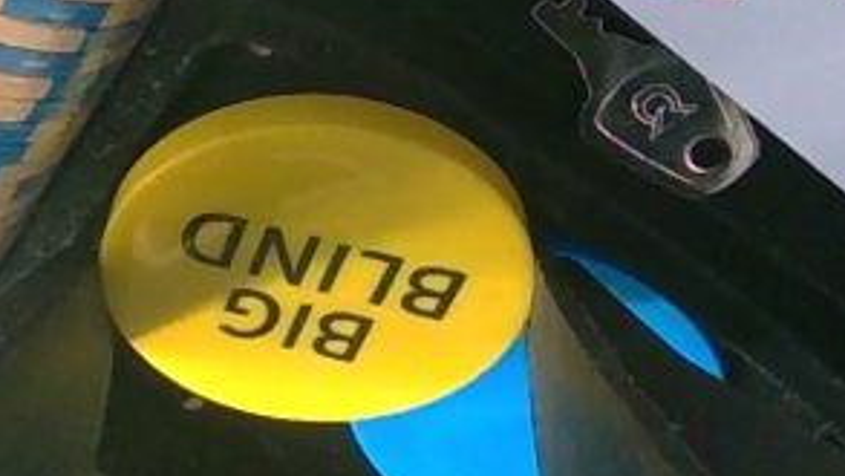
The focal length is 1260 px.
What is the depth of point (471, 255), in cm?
14.1
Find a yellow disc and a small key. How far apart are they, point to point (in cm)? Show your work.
Yellow disc: pixel (318, 263), depth ≈ 14.1 cm
Small key: pixel (667, 122), depth ≈ 14.2 cm
Difference in the image plane ≈ 4.3 cm
Depth difference = 14.2 - 14.1 = 0.1 cm
Straight-line distance = sqrt(difference in the image plane^2 + depth difference^2) = sqrt(4.3^2 + 0.1^2) = 4.3 cm
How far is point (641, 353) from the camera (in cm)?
10.7
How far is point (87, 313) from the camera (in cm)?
13.4
